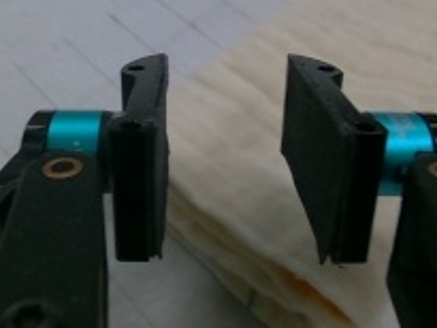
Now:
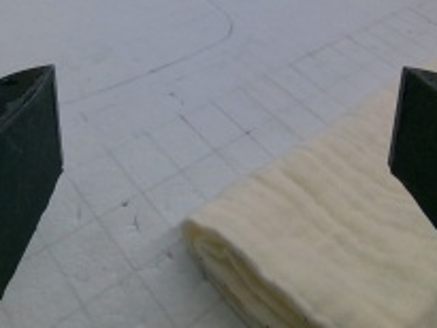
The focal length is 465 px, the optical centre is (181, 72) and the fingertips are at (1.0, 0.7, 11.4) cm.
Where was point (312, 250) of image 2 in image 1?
[265, 162]
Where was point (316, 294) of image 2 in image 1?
[265, 220]
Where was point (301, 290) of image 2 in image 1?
[246, 216]
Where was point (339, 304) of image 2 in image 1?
[294, 228]
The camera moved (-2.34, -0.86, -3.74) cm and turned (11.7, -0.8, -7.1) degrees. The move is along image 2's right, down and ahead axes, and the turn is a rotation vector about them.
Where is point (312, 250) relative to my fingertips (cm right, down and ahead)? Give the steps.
Same point in image 1: (265, 162)
Lens distortion: small
Without the rotation = (265, 162) rotated by (-11.7, 0.8, 7.1) degrees = (259, 277)
Parallax in x = 259 - 312 = -53 px
Pixels from centre = 259 - 181 = 78 px
Depth = (focal length * move right - pixels from centre * move ahead) / parallax = (465 * (-2.34) - 78 * (-3.74)) / (-53) = (-1088.1 - (-291.72)) / (-53) = -796.38 / (-53) = 15.0 cm
Right of the camera = (x - centre x) * depth / focal length = (312 - 181) * 15.0 / 465 = 4.2 cm
Down from the camera = (y - centre y) * depth / focal length = (250 - 72) * 15.0 / 465 = 5.7 cm
Offset = (right, down, depth) - fingertips = (4.2, 5.7, 15.0) - (1.0, 0.7, 11.4) = (3.2, 5.0, 3.6) cm
Is that point where the fingertips would close? no
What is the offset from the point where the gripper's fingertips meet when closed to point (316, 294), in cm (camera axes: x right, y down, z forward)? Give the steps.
Same point in image 1: (265, 220)
Lens distortion: small
Without the rotation = (265, 220) rotated by (-11.7, 0.8, 7.1) degrees = (253, 345)
Parallax in x = 253 - 316 = -63 px
Pixels from centre = 253 - 181 = 72 px
Depth = (focal length * move right - pixels from centre * move ahead) / parallax = (465 * (-2.34) - 72 * (-3.74)) / (-63) = (-1088.1 - (-269.28)) / (-63) = -818.82 / (-63) = 13.0 cm
Right of the camera = (x - centre x) * depth / focal length = (316 - 181) * 13.0 / 465 = 3.8 cm
Down from the camera = (y - centre y) * depth / focal length = (294 - 72) * 13.0 / 465 = 6.2 cm
Offset = (right, down, depth) - fingertips = (3.8, 6.2, 13.0) - (1.0, 0.7, 11.4) = (2.8, 5.5, 1.6) cm
Is that point where the fingertips would close? no
